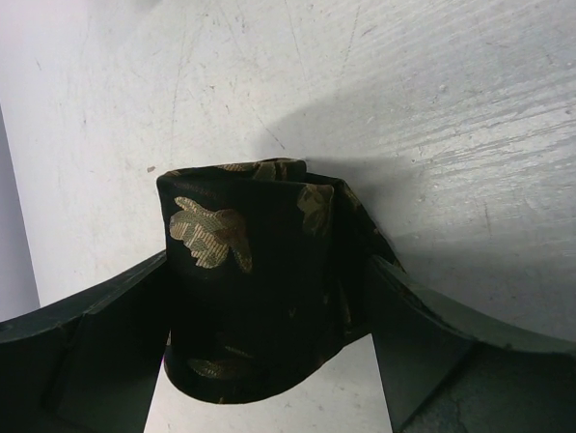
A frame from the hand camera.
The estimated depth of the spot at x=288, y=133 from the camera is 18 cm.
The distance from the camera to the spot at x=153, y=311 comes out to 12 cm.
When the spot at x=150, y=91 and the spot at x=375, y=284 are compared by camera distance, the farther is the spot at x=150, y=91.
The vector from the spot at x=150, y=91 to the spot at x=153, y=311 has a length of 19 cm.
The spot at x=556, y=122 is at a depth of 11 cm.
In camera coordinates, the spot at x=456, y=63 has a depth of 13 cm.
